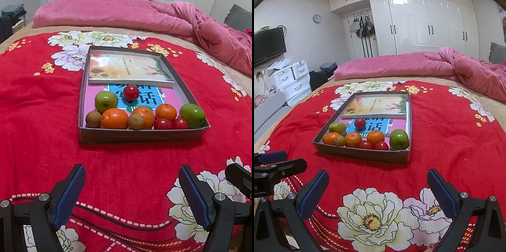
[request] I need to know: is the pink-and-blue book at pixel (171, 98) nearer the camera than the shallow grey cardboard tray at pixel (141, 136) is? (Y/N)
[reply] N.
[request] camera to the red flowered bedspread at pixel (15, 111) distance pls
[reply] 0.237m.
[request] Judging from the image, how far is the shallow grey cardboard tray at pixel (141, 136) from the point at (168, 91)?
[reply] 0.168m.
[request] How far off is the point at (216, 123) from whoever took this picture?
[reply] 0.292m.
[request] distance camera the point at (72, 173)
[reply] 0.100m.
